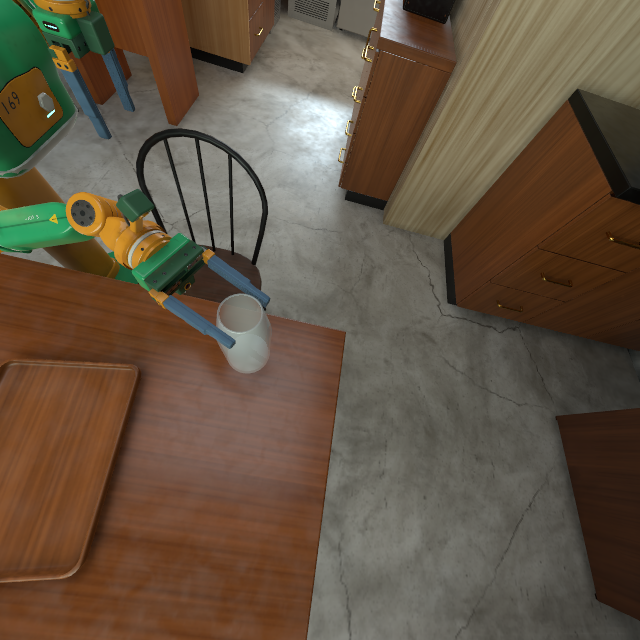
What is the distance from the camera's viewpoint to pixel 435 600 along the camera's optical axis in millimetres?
1022

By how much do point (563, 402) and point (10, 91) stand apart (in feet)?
7.714

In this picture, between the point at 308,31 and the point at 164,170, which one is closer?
the point at 164,170

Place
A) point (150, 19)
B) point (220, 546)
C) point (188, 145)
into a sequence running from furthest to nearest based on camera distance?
point (188, 145) → point (150, 19) → point (220, 546)

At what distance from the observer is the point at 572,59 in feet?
3.283

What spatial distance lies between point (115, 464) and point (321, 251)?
1406 mm

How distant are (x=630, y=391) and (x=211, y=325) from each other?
95.57 inches

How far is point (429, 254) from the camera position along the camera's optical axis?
1.786m

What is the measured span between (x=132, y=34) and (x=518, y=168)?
93.16 inches

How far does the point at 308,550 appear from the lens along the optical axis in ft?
1.429

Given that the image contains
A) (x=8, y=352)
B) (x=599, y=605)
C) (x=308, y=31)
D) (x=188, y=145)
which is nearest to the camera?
(x=8, y=352)

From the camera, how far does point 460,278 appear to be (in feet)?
5.123

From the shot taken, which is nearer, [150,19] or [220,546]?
[220,546]

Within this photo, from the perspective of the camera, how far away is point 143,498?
1.395ft

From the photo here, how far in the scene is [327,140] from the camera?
2.105 m

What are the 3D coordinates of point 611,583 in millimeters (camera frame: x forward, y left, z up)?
(1071, -1175, -1062)

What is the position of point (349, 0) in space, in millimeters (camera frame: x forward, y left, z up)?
(2727, -303, 3281)

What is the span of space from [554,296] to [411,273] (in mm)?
713

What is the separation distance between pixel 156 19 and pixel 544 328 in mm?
2893

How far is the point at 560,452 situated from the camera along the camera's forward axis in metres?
1.366

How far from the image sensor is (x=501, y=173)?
1.407m

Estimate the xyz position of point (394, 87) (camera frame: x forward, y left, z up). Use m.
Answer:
(1.262, -0.354, 1.105)

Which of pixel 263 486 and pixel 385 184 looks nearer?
pixel 263 486
